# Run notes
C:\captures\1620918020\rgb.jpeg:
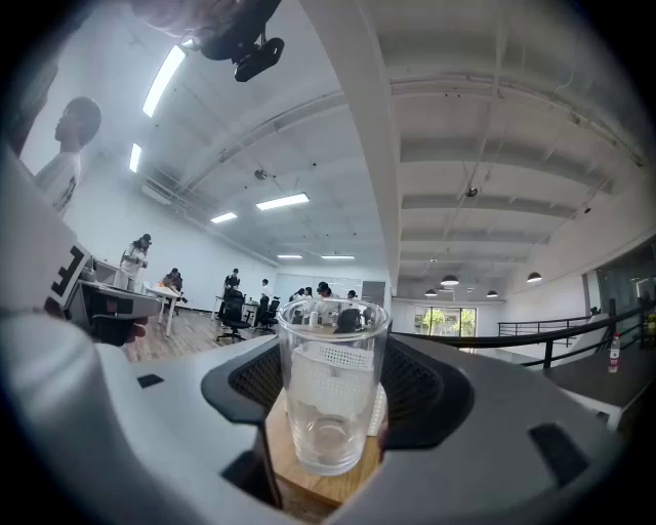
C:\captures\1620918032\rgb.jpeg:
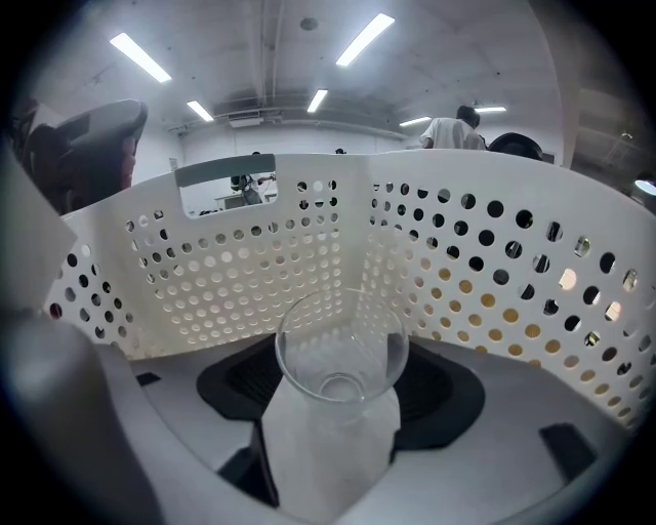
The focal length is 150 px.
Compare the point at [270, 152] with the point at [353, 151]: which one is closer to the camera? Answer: The point at [270, 152], I think.
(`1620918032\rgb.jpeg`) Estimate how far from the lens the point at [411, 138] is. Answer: 482 centimetres or so.
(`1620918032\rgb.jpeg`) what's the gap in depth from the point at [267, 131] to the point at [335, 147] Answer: The point at [335, 147] is farther by 83 centimetres.
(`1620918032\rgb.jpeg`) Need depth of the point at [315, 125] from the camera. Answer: About 420 centimetres from the camera.
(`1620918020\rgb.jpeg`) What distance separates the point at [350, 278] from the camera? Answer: Estimated at 602 centimetres.
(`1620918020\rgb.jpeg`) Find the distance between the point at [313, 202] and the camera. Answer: The camera is 396 centimetres from the point at [313, 202].
